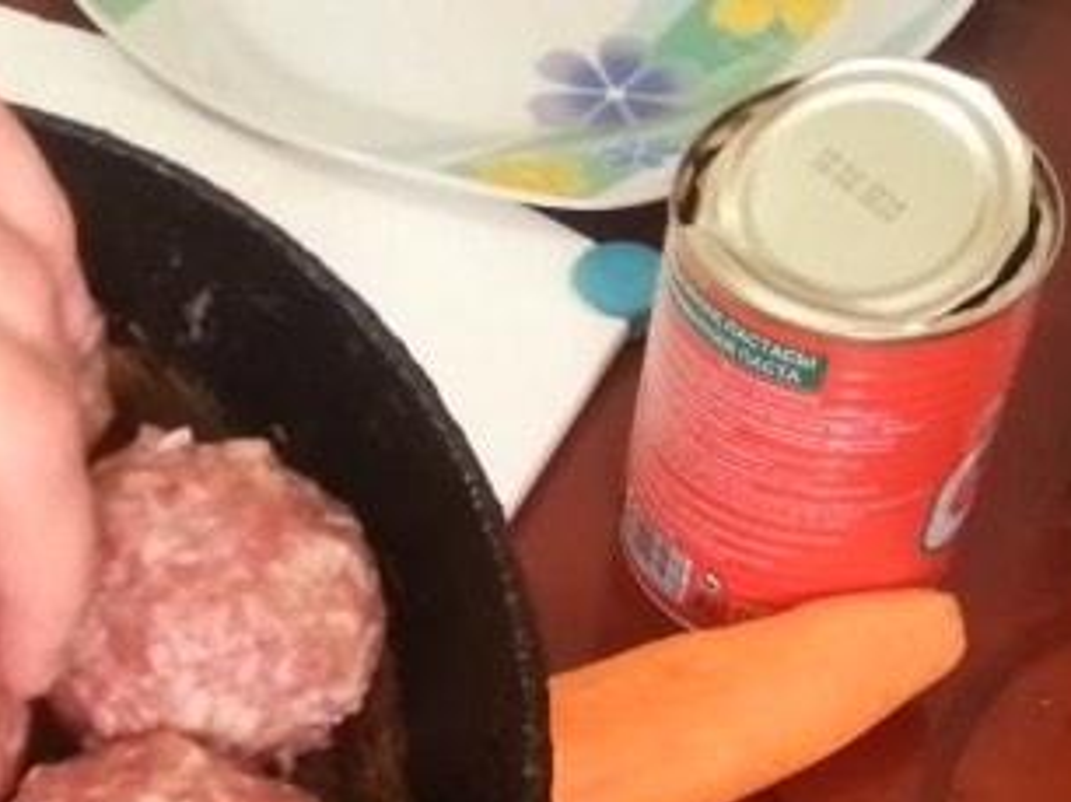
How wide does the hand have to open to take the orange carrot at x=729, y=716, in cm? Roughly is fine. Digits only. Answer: 3
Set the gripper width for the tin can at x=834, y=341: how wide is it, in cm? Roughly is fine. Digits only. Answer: 6
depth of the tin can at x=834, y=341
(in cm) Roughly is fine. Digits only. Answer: 75
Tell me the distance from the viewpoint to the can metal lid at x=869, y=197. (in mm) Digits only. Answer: 762
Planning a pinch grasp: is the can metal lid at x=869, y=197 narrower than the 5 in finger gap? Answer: Yes
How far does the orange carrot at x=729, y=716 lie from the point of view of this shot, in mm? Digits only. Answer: 805
